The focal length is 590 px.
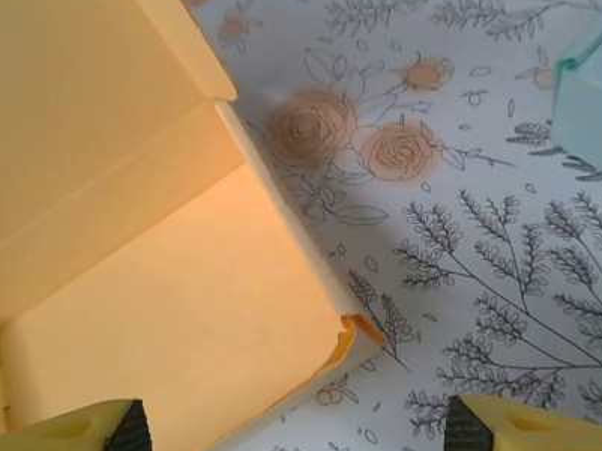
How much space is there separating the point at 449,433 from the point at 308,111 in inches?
7.27

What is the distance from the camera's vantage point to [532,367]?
19.2 centimetres

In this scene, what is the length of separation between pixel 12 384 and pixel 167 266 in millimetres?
81

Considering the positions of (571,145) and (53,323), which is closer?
(571,145)

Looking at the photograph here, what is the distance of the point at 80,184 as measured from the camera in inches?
8.80

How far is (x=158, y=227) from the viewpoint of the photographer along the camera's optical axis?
255 mm

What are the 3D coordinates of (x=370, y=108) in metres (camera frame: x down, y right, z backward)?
(-0.050, 0.029, -0.249)

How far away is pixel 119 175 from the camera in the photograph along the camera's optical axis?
0.750 ft

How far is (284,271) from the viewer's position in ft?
0.753

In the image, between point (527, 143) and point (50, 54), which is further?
point (527, 143)

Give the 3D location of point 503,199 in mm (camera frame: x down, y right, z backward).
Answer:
(-10, 75, -217)

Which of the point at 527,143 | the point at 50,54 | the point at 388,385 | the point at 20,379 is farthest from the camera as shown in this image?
the point at 20,379

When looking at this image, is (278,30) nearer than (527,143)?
No

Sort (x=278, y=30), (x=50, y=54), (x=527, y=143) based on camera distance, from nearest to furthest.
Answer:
(x=50, y=54) < (x=527, y=143) < (x=278, y=30)

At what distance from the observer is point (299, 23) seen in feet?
0.922

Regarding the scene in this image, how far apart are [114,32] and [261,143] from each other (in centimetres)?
8.8

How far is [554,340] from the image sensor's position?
193mm

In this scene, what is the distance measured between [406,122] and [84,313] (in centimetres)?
15.7

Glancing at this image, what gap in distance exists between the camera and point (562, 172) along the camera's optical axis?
0.214 meters

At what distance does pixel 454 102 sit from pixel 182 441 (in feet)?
0.549

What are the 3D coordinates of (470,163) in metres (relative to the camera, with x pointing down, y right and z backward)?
(-0.024, 0.065, -0.226)

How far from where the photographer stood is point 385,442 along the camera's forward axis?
0.641ft

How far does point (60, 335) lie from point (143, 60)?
0.123m
